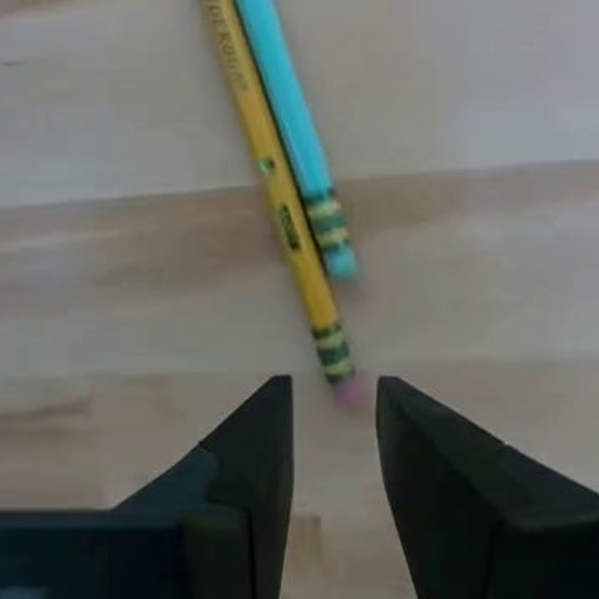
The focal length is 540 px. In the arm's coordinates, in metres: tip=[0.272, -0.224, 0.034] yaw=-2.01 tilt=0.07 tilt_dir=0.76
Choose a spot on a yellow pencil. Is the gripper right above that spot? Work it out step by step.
Yellow pencil: at (341, 373)
Spot straight below the gripper: (334, 358)
Offset right in the image ≈ 0.002 m
Offset up in the image ≈ -0.004 m
Image right, in the arm's axes = (cos(yaw), sin(yaw)) = (cos(-2.01), sin(-2.01)) = (-0.425, -0.905)
Image up, in the arm's axes = (-sin(yaw), cos(yaw)) = (0.905, -0.425)
Move = offset right × image right + offset up × image up = 0.002 × (-0.425, -0.905) + (-0.004) × (0.905, -0.425) = (-0.004, 0.000) m
Target = tip + move = (0.272, -0.224) + (-0.004, 0.000) = (0.268, -0.224) m
Distance to move = √((-0.004)² + 0.000²) = 0.004 m
Lined up (within 0.02 m)? 0.004 < 0.02, so yes
